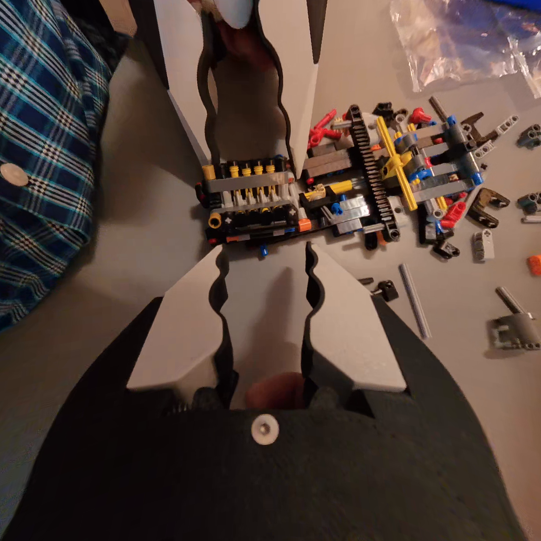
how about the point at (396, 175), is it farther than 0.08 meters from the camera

Yes

